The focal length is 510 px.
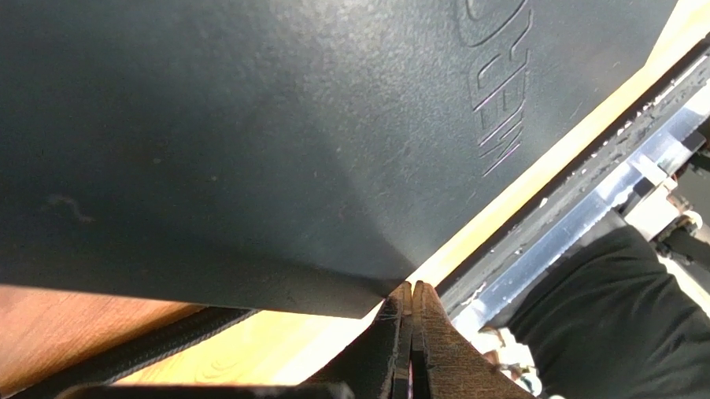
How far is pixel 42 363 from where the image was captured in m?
0.101

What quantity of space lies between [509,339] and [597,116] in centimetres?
67.6

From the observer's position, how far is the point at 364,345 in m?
0.095

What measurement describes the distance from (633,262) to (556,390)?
263 mm

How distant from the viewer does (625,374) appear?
2.494 ft

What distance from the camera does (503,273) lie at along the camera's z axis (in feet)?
1.484

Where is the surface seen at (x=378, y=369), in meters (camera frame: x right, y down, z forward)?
(0.004, 0.028, 0.083)

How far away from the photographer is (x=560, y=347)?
0.828m

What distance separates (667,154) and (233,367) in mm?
826

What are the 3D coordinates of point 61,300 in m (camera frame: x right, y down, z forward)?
(-0.049, 0.017, 0.090)

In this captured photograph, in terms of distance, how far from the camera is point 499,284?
1.628 feet

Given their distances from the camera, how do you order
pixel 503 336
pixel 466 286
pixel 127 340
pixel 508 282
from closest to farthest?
pixel 127 340 → pixel 466 286 → pixel 508 282 → pixel 503 336

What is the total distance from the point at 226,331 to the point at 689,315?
2.820 feet

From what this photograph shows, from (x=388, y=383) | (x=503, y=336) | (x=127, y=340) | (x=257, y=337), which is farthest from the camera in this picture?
(x=503, y=336)

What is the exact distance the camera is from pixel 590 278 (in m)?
0.854

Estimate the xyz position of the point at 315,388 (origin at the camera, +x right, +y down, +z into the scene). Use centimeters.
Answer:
(-0.3, 1.2, 3.3)

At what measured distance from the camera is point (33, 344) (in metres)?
0.094

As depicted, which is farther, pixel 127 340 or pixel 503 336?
pixel 503 336

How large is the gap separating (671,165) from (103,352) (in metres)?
0.947

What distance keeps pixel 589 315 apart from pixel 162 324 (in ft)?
2.775

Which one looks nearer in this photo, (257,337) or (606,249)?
(257,337)

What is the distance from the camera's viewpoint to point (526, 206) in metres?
0.321

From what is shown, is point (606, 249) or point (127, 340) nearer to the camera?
point (127, 340)
